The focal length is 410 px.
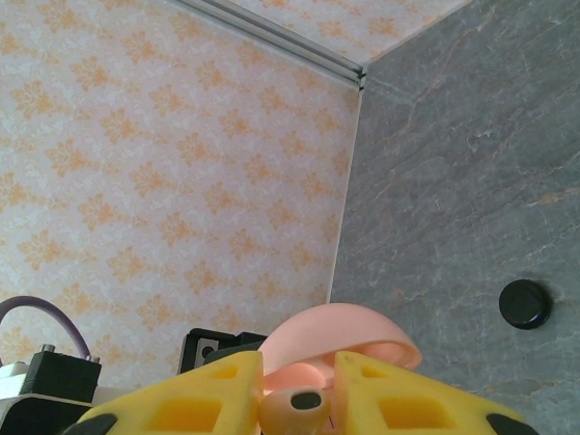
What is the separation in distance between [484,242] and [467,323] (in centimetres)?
9.6

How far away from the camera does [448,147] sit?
553mm

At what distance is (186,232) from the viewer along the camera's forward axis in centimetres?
71.0

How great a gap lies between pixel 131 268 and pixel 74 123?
24.7cm

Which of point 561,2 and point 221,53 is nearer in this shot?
point 561,2

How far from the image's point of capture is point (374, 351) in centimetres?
9.5

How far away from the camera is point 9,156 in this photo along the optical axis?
1.977ft

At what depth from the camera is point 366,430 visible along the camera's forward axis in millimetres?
60

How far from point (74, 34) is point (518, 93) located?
2.156 feet

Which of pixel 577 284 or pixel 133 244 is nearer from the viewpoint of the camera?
pixel 577 284

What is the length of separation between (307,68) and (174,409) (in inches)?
33.14

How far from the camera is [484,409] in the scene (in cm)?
6.4

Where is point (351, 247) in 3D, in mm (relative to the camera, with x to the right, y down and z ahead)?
(107, 53, 709)

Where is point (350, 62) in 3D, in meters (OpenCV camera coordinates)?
(0.127, -0.325, 0.848)

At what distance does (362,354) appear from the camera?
9.5 cm

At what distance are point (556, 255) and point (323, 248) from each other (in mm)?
481

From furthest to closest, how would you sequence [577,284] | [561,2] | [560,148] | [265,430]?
[561,2]
[560,148]
[577,284]
[265,430]

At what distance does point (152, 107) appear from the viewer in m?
0.696

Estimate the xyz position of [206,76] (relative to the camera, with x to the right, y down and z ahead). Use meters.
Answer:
(-0.151, -0.258, 0.743)

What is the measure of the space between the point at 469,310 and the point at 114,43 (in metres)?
0.673

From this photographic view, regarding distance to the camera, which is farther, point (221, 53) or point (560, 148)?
point (221, 53)

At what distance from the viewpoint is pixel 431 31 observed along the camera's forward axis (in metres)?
0.645

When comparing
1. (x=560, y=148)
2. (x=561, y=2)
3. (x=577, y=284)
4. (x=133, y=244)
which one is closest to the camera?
(x=577, y=284)
